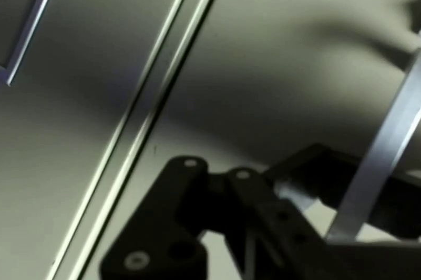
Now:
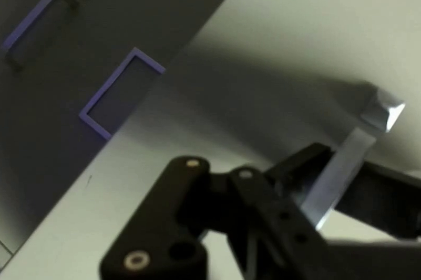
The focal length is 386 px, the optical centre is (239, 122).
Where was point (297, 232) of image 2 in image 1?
on the gripper
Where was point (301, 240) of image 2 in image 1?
on the gripper
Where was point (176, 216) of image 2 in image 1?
on the gripper
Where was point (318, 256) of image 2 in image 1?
on the gripper
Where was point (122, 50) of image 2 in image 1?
out of view
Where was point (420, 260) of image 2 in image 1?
on the gripper
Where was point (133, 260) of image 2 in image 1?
on the gripper
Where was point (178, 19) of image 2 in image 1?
out of view
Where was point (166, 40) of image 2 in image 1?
out of view
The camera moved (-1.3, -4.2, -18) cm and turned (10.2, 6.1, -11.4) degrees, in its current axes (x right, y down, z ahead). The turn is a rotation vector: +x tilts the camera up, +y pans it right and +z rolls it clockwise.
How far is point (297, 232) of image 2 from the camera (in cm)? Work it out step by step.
Match in image 1: it moves with the camera, so can't triangulate
Depth by eye: about 8.7 cm
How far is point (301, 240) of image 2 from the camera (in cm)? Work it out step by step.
Match in image 1: it moves with the camera, so can't triangulate
Depth by eye: about 8.7 cm
